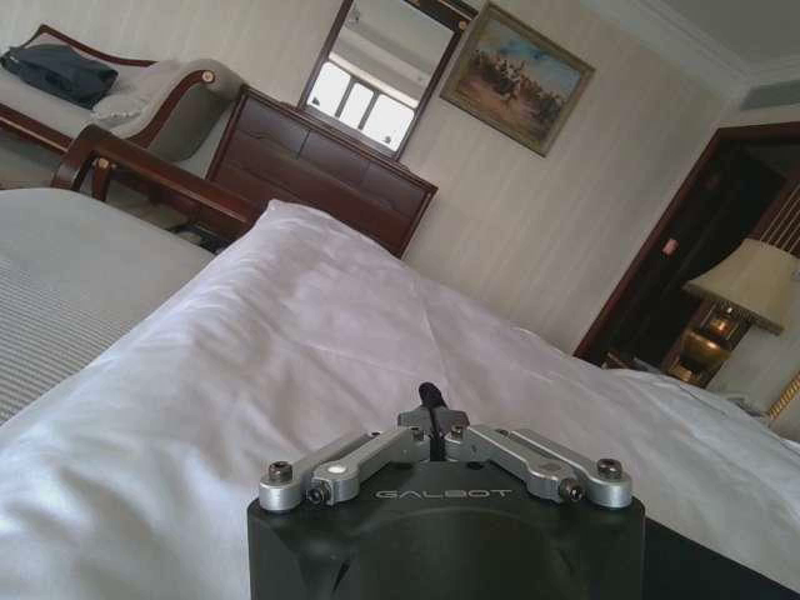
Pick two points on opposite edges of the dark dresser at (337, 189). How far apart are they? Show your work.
Physical size ≈ 114.9 cm
Opposite edges: (225, 131), (414, 230)
Size in pixels = √((414 - 225)² + (230 - 131)²) = 213 px
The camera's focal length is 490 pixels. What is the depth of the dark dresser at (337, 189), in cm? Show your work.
Distance from the camera = focal length · physical size / size in pixels = 490 · 114.9 / 213 = 264.3 cm
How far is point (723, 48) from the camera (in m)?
3.116
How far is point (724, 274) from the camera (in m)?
2.206
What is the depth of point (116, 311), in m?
0.743
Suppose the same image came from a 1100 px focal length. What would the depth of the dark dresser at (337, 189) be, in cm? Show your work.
Distance from the camera = focal length · physical size / size in pixels = 1100 · 114.9 / 213 = 593.4 cm
